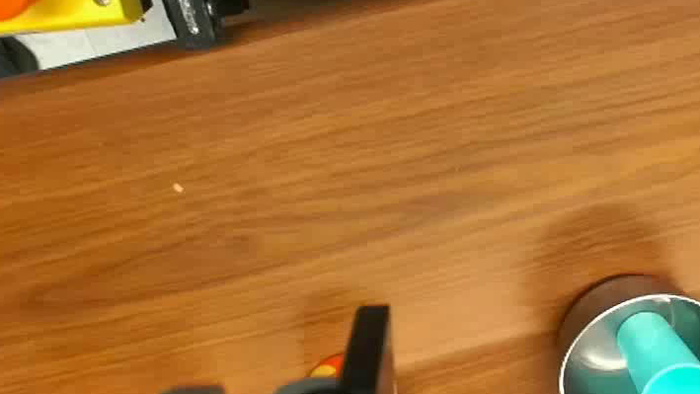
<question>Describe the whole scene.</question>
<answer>A brown wood-grain surface fills most of the view and is largely empty. A shiny round container with a teal cylindrical object in it is partly visible at the lower right, and dark gripper parts with a bit of something red and yellow appear at the bottom. In the top left corner there is something bright yellow next to a black part.</answer>
<question>the depth at the cup seen at column 665, row 367? Round it.</question>
<answer>Depth: 45 cm.</answer>
<question>What depth does the camera see the surface at column 538, row 315 at? Round it.</question>
<answer>About 50 cm.</answer>
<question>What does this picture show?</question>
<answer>It shows a wooden surface seen from above, with a round metal container holding a teal cylinder at the lower right and black gripper parts at the bottom edge.</answer>
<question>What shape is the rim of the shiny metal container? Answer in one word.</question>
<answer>Round</answer>
